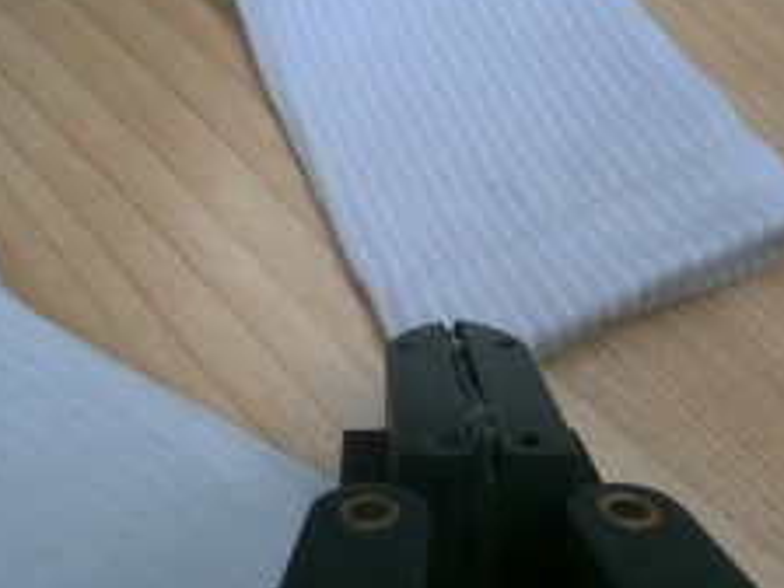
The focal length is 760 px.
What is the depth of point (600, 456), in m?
0.12
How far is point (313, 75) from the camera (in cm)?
13.3
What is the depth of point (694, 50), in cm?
14.4
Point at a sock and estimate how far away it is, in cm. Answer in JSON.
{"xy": [551, 190], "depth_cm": 11.5}
